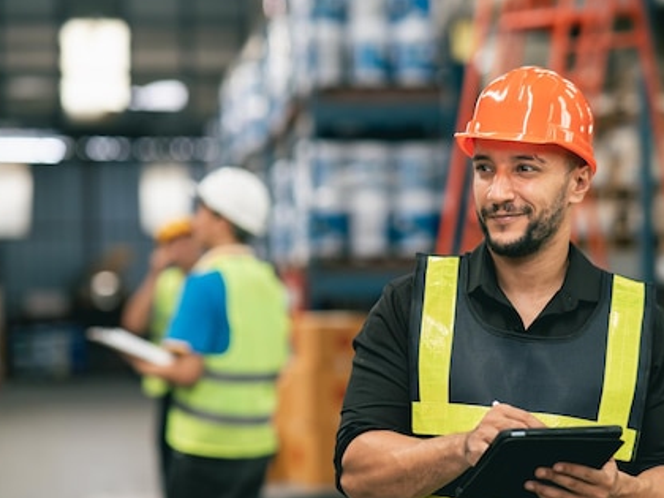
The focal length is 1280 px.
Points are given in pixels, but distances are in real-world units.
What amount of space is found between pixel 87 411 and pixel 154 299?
9.51 meters

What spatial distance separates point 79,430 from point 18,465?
111 inches

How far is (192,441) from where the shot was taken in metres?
4.13

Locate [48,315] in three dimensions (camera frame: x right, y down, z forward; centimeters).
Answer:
(-522, 123, 2379)

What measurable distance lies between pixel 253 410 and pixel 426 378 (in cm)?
211

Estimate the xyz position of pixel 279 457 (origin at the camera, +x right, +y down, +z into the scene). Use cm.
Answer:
(-33, 129, 786)

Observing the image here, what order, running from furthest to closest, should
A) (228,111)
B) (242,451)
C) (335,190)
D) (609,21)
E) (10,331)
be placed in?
(10,331) > (228,111) > (335,190) > (609,21) > (242,451)

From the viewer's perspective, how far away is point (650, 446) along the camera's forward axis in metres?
2.20

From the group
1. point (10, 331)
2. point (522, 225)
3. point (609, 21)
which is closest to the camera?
point (522, 225)

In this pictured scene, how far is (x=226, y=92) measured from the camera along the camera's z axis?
13.1 m

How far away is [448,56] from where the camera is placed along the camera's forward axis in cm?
805

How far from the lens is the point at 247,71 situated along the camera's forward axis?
36.4 ft

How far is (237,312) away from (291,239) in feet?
14.3

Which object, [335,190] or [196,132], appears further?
[196,132]

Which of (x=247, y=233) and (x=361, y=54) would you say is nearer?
(x=247, y=233)

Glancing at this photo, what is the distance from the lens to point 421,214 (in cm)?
791

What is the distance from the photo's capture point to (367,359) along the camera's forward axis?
2.25 m

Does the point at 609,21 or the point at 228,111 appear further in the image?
the point at 228,111

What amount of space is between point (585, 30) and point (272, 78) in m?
3.40

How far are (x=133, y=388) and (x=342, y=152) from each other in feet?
42.1

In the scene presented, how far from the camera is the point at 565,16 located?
6.43 meters

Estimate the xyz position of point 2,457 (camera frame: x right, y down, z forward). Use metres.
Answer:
(-2.92, 1.85, 11.43)

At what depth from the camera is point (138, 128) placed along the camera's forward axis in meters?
25.3
